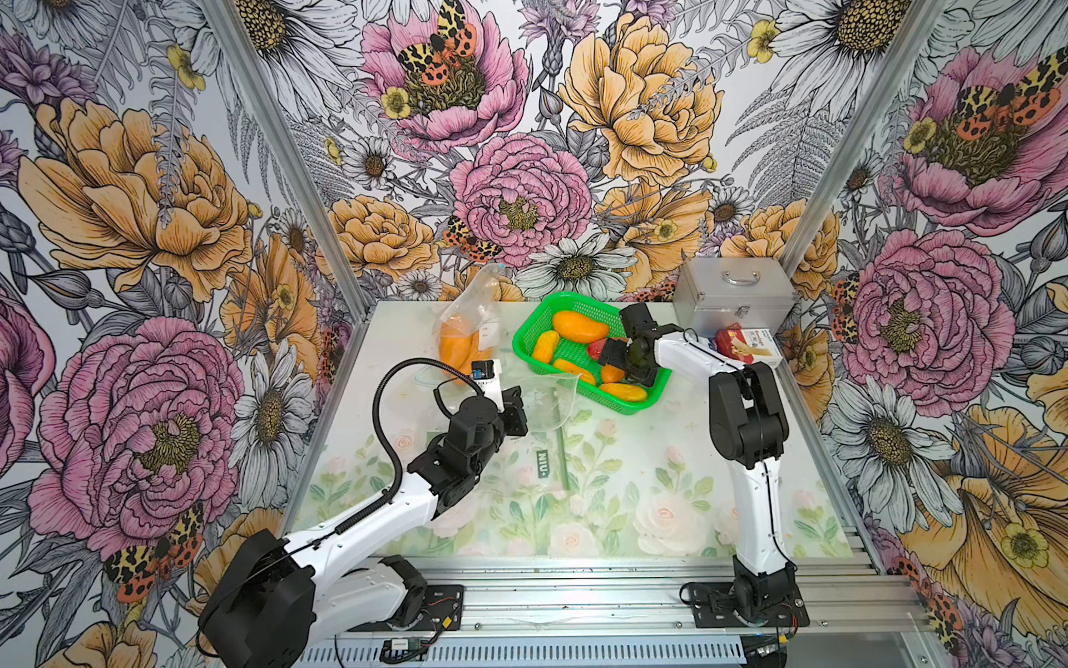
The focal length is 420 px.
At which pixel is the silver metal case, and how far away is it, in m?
(755, 293), 1.077 m
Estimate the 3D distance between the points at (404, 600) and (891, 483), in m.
0.914
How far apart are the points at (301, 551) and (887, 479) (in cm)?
100.9
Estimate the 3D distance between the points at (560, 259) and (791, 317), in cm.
64.6
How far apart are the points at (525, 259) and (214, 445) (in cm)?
77.8
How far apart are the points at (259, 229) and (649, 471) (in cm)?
94.7
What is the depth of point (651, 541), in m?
0.834
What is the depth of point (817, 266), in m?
1.042
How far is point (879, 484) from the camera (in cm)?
85.5
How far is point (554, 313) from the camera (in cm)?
114.8
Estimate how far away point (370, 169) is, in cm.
95.1
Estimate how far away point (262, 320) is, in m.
0.842
